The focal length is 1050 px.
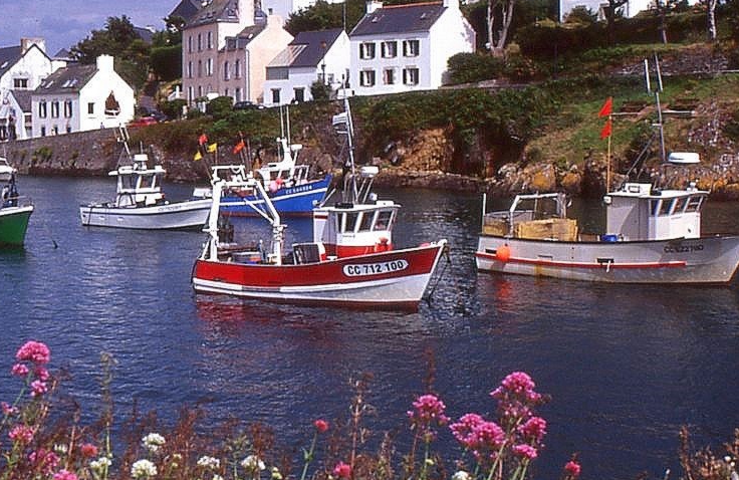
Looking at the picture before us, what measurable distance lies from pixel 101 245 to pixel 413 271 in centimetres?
2301

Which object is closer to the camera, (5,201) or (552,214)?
(552,214)

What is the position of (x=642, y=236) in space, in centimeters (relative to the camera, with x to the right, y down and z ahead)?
(1002, -16, 3933)

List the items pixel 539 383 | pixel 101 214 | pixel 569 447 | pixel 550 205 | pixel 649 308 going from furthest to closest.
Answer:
pixel 101 214 > pixel 550 205 > pixel 649 308 > pixel 539 383 > pixel 569 447

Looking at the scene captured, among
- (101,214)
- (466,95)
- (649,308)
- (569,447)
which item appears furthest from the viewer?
(466,95)

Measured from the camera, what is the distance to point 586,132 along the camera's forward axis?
2797 inches

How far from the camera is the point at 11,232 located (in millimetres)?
47940

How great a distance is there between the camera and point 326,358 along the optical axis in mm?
27241

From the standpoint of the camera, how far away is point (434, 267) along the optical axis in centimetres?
3440

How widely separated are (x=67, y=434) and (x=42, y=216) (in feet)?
190

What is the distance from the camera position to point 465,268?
1655 inches

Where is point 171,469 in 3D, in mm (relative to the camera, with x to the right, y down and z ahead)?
(-1371, 1577, 7286)

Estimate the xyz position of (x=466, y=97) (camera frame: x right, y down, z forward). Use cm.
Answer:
(720, -1063, 7846)

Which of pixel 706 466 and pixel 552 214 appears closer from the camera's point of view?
pixel 706 466

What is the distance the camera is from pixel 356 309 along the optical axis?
111ft

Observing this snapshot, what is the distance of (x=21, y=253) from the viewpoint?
156 feet

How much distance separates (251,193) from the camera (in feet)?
200

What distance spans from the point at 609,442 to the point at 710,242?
1871cm

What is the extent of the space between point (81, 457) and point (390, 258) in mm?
25469

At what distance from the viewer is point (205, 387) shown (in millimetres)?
24326

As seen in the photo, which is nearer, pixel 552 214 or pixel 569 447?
pixel 569 447

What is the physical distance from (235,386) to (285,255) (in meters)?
11.6

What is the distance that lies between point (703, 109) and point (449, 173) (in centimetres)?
1936
